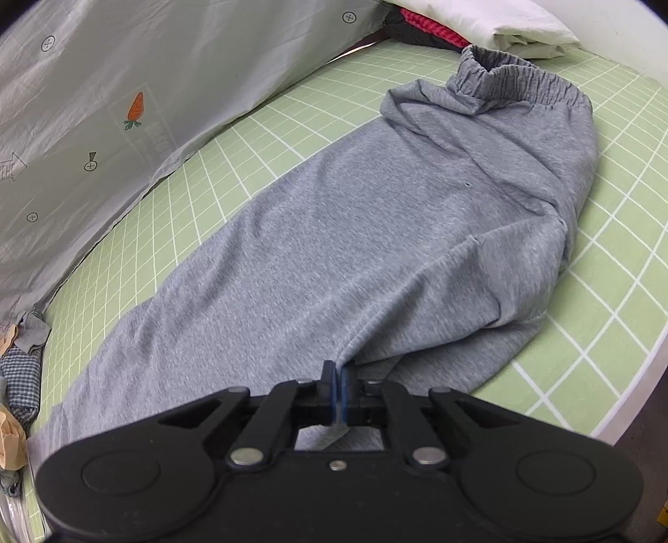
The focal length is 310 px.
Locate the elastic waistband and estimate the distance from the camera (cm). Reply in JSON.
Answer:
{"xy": [521, 79], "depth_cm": 21.3}

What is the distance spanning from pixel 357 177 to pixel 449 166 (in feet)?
0.268

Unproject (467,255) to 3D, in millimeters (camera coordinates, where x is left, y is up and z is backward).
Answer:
(-60, 16, -137)

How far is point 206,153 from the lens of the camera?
464 millimetres

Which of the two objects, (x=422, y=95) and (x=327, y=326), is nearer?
(x=327, y=326)

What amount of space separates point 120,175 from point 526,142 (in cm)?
62.2

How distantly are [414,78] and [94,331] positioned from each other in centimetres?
58.1

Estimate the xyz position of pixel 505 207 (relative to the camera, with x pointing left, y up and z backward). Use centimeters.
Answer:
(-11.7, 5.8, -19.2)

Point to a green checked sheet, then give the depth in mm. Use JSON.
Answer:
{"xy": [605, 317], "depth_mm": 140}

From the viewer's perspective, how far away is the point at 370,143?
28.1cm

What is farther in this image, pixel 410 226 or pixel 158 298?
pixel 158 298

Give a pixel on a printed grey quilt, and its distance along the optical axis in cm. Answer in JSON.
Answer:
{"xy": [104, 117], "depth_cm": 34.2}

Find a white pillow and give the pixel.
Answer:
(501, 25)

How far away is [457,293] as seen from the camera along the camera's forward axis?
0.452ft

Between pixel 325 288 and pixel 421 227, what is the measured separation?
0.265ft

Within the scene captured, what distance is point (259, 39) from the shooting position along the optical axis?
1.273ft

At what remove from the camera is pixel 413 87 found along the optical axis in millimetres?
269

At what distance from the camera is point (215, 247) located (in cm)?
27.9

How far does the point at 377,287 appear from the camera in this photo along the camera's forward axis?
196mm

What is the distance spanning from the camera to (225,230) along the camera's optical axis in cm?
28.4

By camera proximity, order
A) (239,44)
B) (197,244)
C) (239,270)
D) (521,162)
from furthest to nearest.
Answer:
(239,44)
(197,244)
(239,270)
(521,162)
